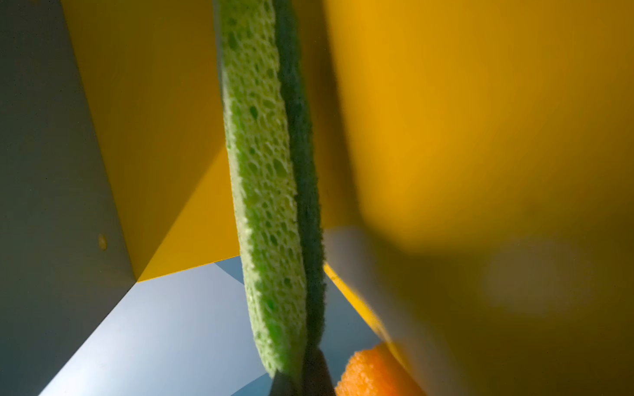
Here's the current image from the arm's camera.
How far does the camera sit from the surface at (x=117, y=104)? Roughly 7.3 inches from the viewpoint.
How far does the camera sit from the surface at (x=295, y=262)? Roughly 3.2 inches from the viewpoint.
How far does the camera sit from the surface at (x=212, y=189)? Roughly 8.1 inches from the viewpoint.
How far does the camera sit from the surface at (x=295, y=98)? Roughly 3.3 inches from the viewpoint.
